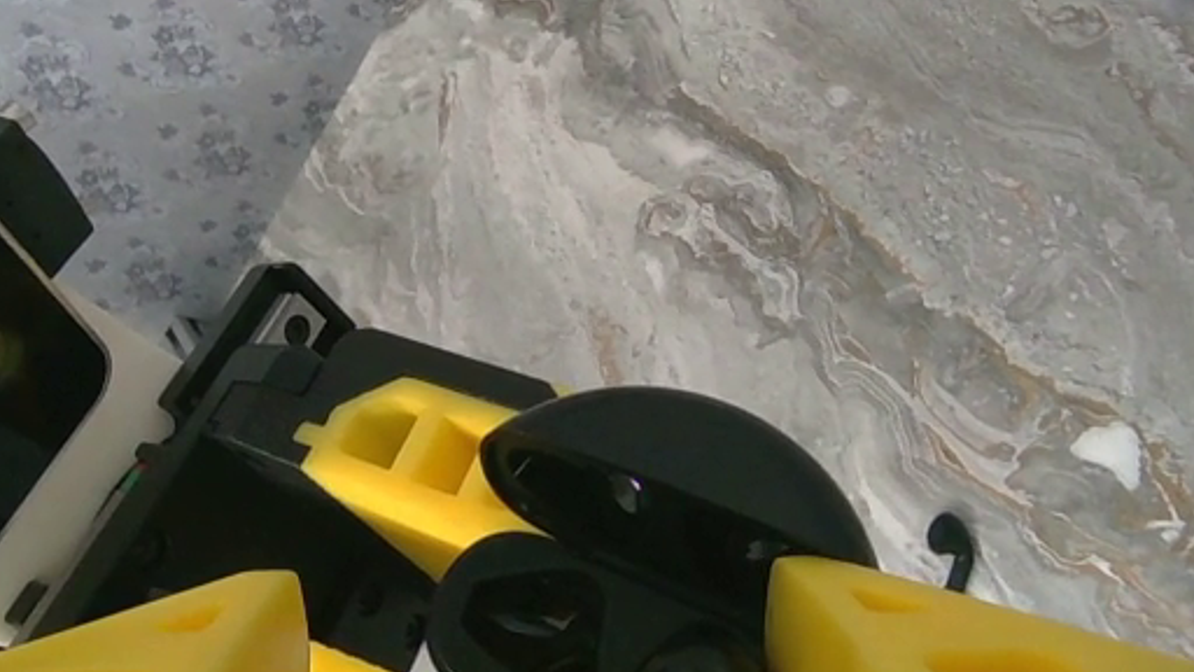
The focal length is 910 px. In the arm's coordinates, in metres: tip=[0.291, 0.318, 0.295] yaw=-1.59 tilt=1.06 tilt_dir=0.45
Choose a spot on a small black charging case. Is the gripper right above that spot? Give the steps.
Small black charging case: pixel (607, 633)
Spot straight below the gripper: (604, 611)
Error right in the picture ≈ 0.001 m
Error up in the picture ≈ -0.002 m
Picture right, in the arm's axes = (cos(yaw), sin(yaw)) = (cos(-1.59), sin(-1.59)) = (-0.019, -1.000)
Picture up, in the arm's axes = (-sin(yaw), cos(yaw)) = (1.000, -0.019)
Move = error right × picture right + error up × picture up = 0.001 × (-0.019, -1.000) + (-0.002) × (1.000, -0.019) = (-0.002, -0.001) m
Goal = tip + move = (0.291, 0.318) + (-0.002, -0.001) = (0.289, 0.317) m
Distance to move = √((-0.002)² + (-0.001)²) = 0.002 m
Lined up (within 0.02 m)? 0.002 < 0.02, so yes
